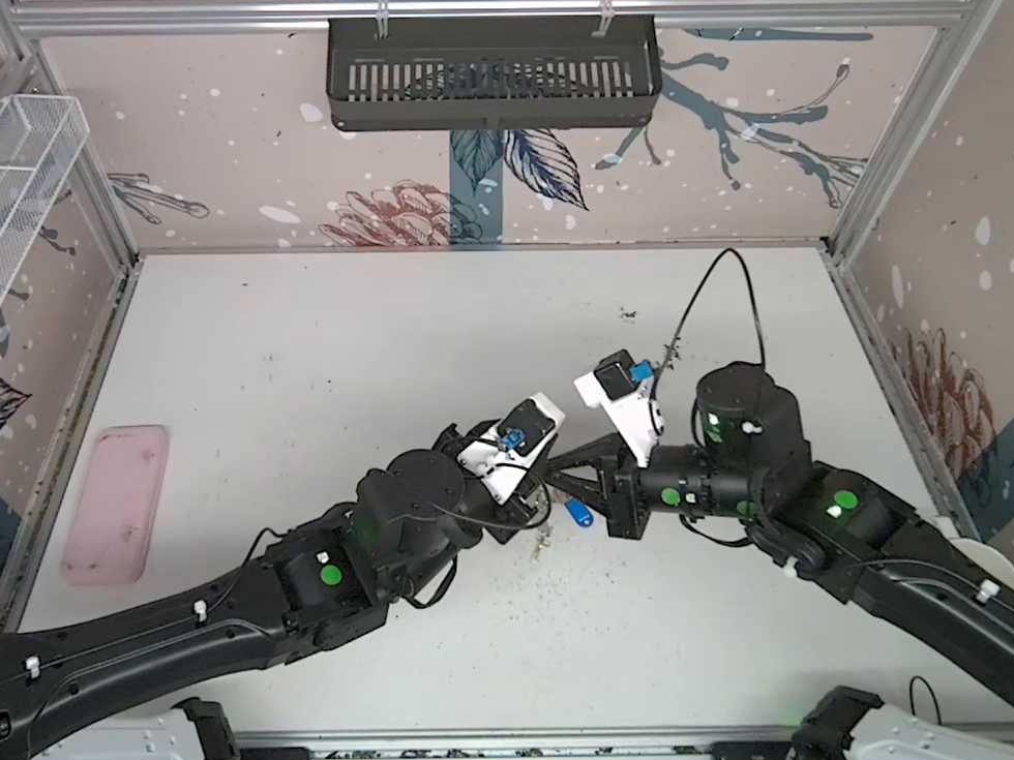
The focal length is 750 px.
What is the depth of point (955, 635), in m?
0.479
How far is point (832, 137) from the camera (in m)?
1.121
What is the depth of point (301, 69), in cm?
104.9
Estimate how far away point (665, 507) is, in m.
0.627
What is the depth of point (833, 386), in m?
1.081
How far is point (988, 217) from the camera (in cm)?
92.7
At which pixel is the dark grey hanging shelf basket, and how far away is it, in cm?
(384, 74), 97.3 cm
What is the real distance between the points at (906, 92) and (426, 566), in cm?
96.6
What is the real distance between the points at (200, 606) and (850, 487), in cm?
46.4
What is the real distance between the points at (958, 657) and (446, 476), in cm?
35.1
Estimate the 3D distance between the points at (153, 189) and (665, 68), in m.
0.808
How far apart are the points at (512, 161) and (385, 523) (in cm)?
79.4
